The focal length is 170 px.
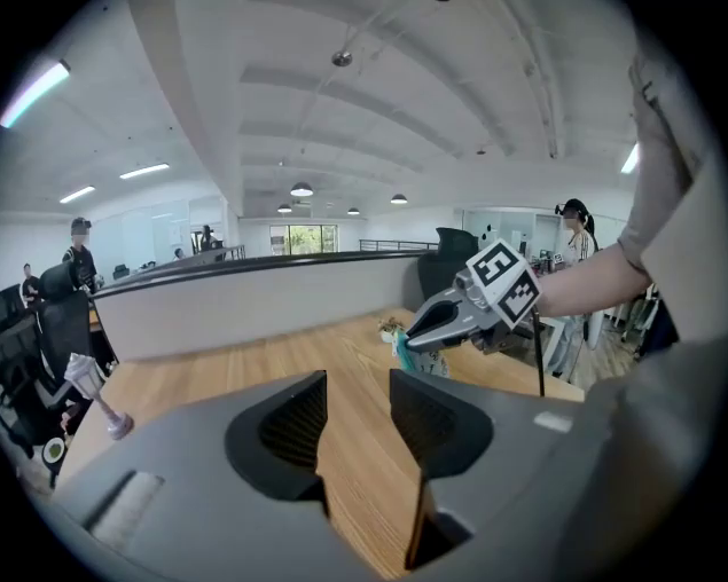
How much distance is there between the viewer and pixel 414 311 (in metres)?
0.990

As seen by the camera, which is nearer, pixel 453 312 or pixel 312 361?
pixel 453 312

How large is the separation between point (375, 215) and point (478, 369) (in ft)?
22.531

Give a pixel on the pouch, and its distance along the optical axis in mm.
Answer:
(407, 352), 235 mm

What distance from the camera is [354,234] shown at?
6.534 metres

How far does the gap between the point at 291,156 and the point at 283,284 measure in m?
5.198

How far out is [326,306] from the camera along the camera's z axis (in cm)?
67.2

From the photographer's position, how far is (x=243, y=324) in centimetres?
51.6

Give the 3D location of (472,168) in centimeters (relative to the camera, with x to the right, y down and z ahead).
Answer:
(321.0, -357.0, 394.9)

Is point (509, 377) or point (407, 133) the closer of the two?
point (509, 377)

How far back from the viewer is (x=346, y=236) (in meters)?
6.444

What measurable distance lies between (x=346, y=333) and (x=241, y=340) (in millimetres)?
381

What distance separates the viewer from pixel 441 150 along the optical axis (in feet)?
12.461

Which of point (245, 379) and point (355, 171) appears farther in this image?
point (355, 171)

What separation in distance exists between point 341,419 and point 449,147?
5724mm

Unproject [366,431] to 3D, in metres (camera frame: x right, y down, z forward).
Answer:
(0.005, 0.265, 0.274)

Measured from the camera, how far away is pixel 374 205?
638.7 centimetres

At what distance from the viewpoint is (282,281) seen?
1.830 feet
